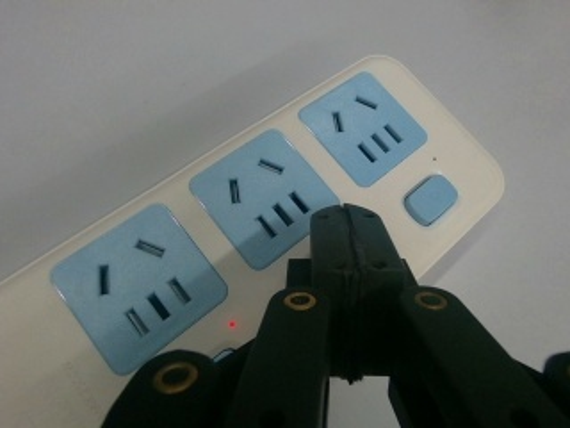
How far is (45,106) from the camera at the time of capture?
0.490 ft

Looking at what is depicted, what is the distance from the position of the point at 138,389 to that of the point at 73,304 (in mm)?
55

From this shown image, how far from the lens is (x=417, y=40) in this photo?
0.600 ft

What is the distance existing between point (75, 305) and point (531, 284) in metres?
0.158

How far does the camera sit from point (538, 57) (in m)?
0.189

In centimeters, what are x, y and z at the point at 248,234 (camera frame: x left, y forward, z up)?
(1.0, 11.1, -0.6)

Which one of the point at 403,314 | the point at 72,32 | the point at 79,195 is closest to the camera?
the point at 403,314

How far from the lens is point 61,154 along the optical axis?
0.472 feet

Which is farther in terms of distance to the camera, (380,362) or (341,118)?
(341,118)

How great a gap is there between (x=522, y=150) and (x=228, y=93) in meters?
0.133

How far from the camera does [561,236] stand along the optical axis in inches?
6.15

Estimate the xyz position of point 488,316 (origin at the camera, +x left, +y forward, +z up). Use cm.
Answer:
(-7.7, 14.1, -3.9)

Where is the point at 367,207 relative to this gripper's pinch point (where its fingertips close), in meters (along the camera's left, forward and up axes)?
(-0.009, 0.007, 0.008)

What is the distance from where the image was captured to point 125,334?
9.9 centimetres

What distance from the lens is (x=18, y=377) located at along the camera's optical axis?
94 millimetres

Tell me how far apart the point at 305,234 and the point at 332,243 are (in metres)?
0.029

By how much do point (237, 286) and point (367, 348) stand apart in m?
0.041

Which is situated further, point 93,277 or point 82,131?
point 82,131

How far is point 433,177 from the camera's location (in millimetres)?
124

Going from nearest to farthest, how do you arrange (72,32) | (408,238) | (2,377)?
(2,377)
(408,238)
(72,32)

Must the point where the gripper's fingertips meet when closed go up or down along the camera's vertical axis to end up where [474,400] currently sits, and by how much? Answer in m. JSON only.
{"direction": "down", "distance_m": 0.017}

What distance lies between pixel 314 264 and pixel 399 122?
74 millimetres

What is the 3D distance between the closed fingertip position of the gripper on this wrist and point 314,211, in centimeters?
1.1

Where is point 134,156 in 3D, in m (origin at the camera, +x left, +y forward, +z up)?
(0.056, 0.147, 0.022)

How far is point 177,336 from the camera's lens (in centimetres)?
10.0

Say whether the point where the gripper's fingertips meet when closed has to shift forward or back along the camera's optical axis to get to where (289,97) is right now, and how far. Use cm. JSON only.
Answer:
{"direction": "forward", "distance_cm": 5.2}

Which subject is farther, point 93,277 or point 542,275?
point 542,275
